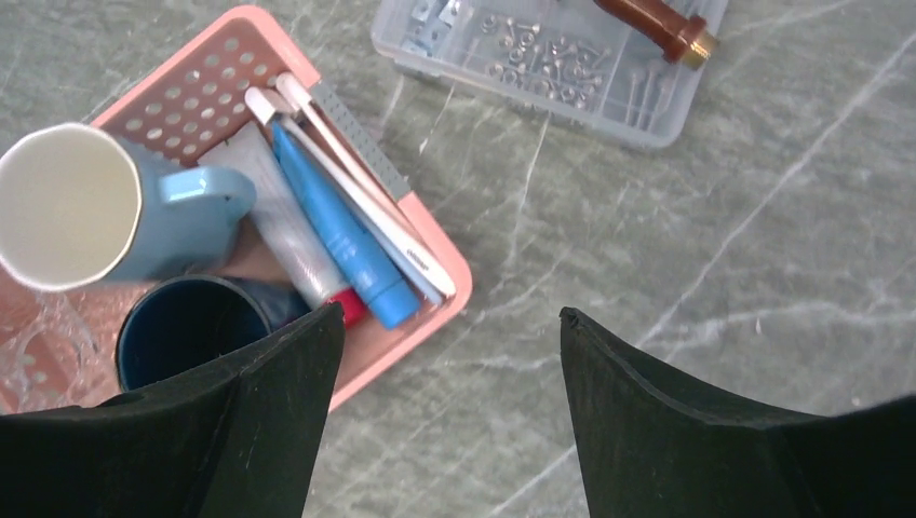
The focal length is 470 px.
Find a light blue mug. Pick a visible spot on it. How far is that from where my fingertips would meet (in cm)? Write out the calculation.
Where the fingertips would meet: at (448, 315), depth ~ 14.9 cm
Light blue mug: at (116, 216), depth ~ 25.1 cm
Forward = object depth - fingertip depth = 25.1 - 14.9 = 10.2 cm
Right of the fingertips ~ -18.4 cm
Down from the fingertips ~ -4.1 cm
Distance = sqrt(forward**2 + right**2 + down**2) = sqrt(10.2**2 + (-18.4)**2 + (-4.1)**2) = 21.4 cm
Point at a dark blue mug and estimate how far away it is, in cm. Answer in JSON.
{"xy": [201, 315], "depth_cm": 28.8}
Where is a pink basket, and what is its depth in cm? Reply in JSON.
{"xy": [179, 112], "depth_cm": 28.6}
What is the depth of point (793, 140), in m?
0.313
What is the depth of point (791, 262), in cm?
31.0
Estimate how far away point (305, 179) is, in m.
0.297
